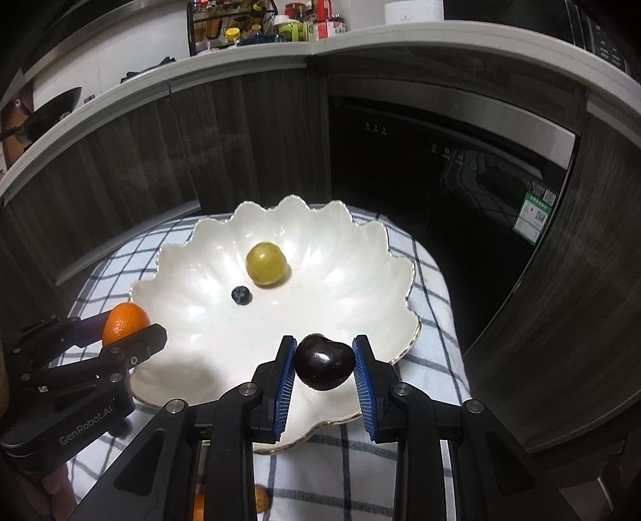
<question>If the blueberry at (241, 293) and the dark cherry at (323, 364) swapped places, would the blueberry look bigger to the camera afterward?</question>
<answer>Yes</answer>
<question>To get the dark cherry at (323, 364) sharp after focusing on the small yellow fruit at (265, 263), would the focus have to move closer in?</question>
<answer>Yes</answer>
